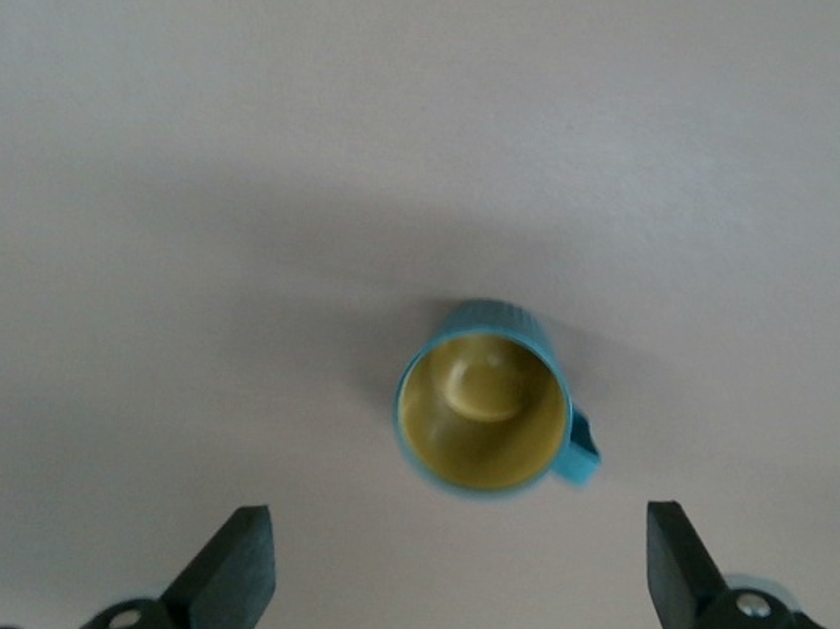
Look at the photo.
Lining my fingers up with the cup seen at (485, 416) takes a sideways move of 3 mm to the right.
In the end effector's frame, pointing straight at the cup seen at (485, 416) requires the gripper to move down.
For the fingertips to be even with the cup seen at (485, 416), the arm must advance 202 mm.
